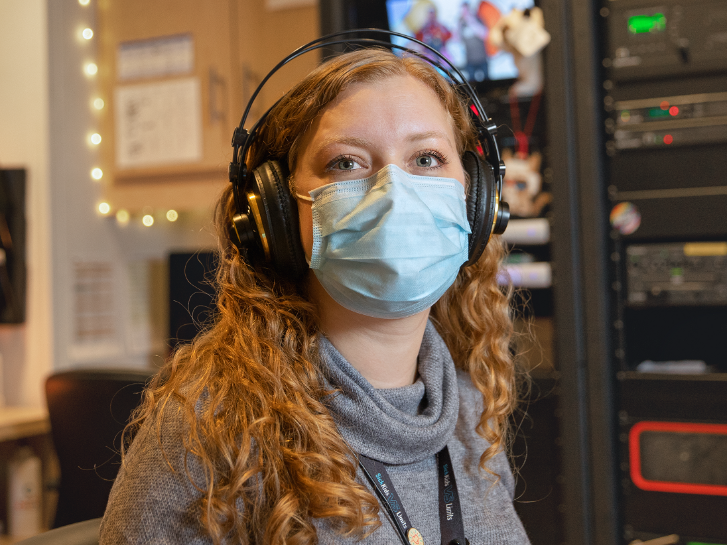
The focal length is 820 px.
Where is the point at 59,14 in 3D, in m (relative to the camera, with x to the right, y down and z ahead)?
(-0.93, -0.79, 2.53)

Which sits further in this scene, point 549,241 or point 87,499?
point 549,241

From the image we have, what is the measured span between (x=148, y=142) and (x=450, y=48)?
1049 millimetres

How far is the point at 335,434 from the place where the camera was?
86 centimetres

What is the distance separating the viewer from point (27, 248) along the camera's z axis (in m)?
2.48

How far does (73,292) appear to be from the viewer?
2564 mm

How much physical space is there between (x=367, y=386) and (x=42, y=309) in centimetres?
184

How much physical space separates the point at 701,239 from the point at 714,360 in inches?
12.2

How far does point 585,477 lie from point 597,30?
109 cm

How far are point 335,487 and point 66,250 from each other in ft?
6.37

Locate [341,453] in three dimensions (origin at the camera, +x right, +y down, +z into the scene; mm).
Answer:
(-22, 187, 852)

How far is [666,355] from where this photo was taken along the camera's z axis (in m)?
2.06

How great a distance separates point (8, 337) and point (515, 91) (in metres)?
1.66

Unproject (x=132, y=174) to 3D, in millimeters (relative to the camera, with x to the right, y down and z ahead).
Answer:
(-739, -315, 2653)

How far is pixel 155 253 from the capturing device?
295cm

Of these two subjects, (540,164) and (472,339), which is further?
(540,164)

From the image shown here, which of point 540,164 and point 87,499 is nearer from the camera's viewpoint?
point 87,499

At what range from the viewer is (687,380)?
1888mm

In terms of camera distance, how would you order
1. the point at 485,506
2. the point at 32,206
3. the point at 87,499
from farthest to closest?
the point at 32,206 > the point at 87,499 > the point at 485,506

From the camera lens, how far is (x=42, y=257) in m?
2.46

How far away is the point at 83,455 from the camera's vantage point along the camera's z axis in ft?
5.48

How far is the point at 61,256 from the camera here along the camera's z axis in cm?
250

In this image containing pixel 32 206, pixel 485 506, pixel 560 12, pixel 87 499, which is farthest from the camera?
pixel 32 206
